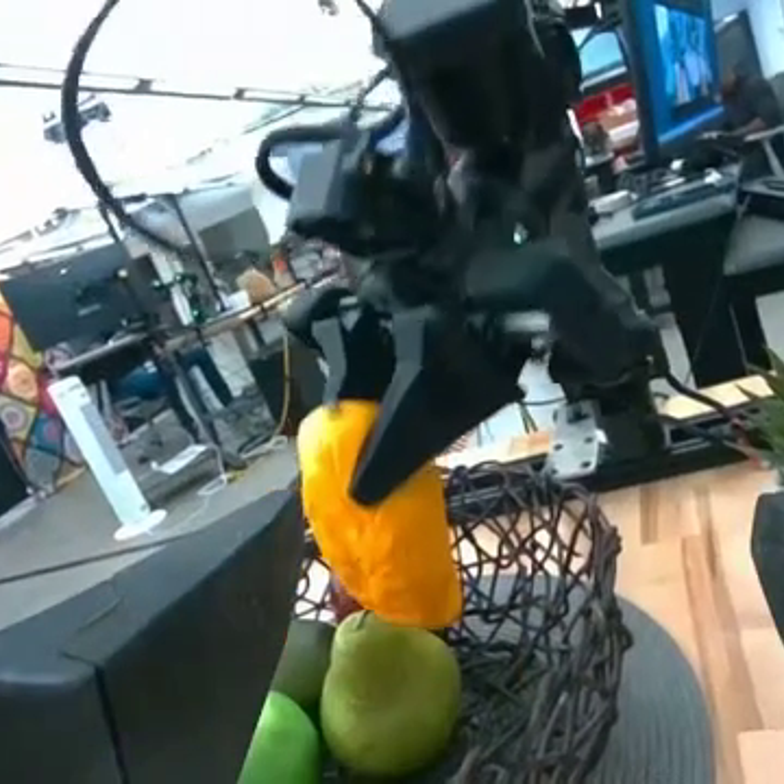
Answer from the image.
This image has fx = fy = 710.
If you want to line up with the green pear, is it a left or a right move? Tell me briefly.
From what I can see, left.
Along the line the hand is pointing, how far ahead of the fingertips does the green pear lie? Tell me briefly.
Roughly 7.5 inches ahead of the tips.
